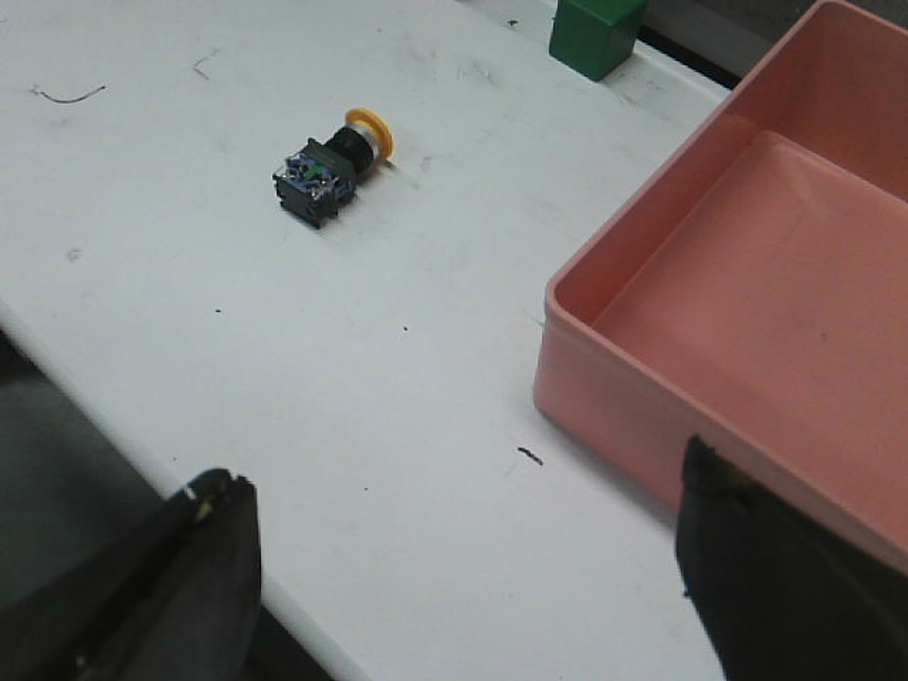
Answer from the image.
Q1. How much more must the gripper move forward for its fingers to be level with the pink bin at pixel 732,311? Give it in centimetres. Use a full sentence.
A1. Moving straight along its axis, the tool tip reaches the level of the pink bin at pixel 732,311 after 30.0 cm.

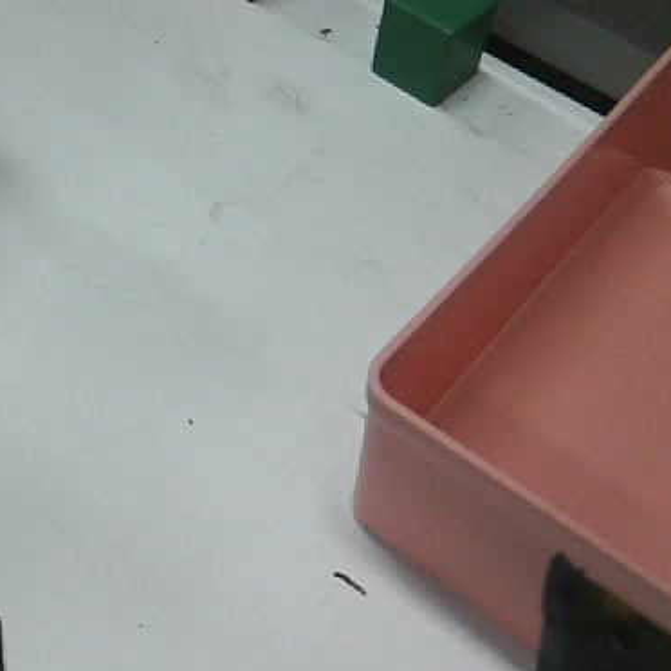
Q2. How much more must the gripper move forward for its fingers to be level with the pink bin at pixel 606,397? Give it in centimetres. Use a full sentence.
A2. Moving straight along its axis, the tool tip reaches the level of the pink bin at pixel 606,397 after 30.2 cm.

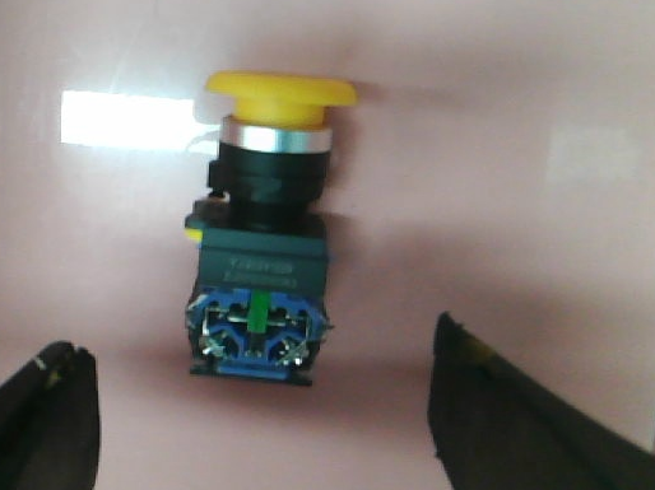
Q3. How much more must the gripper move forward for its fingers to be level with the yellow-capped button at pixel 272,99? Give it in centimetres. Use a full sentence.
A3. Moving straight along its axis, the tool tip reaches the level of the yellow-capped button at pixel 272,99 after 4.8 cm.

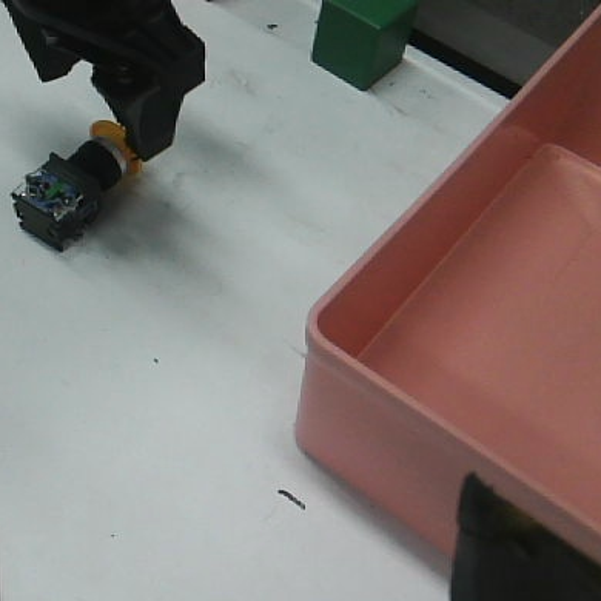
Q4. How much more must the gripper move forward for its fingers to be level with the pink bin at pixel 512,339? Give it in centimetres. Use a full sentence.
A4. Moving straight along its axis, the tool tip reaches the level of the pink bin at pixel 512,339 after 29.9 cm.

